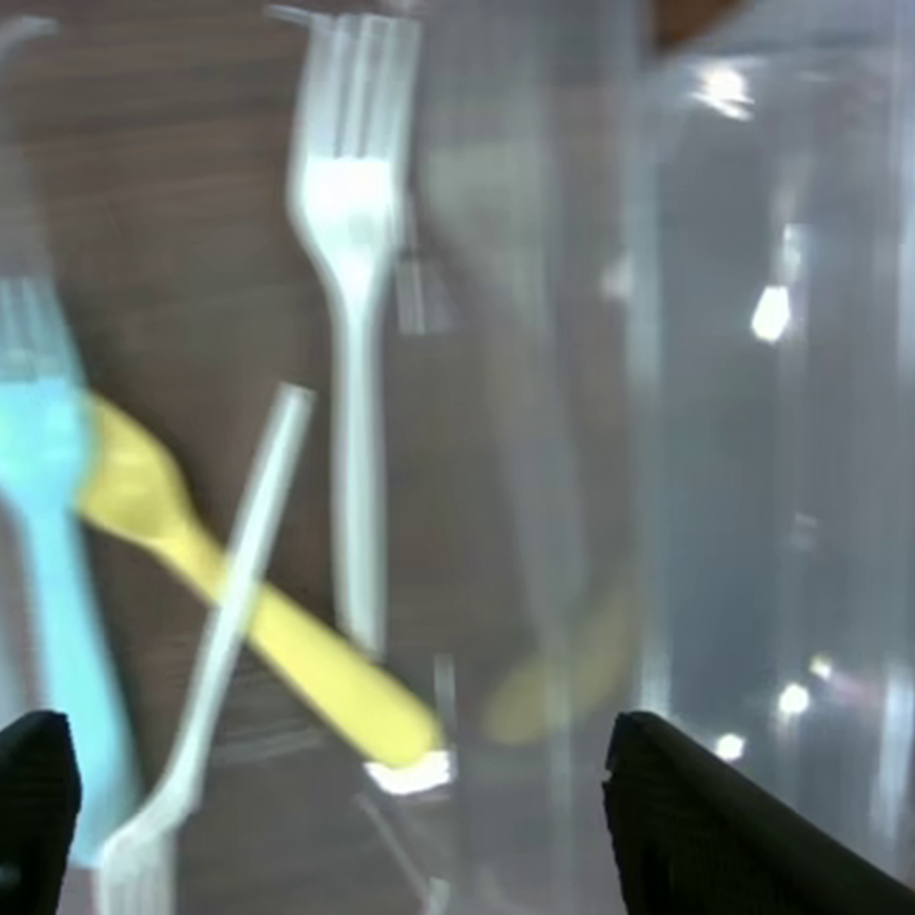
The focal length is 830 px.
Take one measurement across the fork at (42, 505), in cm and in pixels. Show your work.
True size ≈ 15.5 cm
Edge pixels: (6, 279), (97, 851)
Size in the image = √((97 − 6)² + (851 − 279)²) = 579 px
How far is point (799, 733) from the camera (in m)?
0.28
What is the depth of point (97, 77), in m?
0.20
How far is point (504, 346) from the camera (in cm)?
23.2
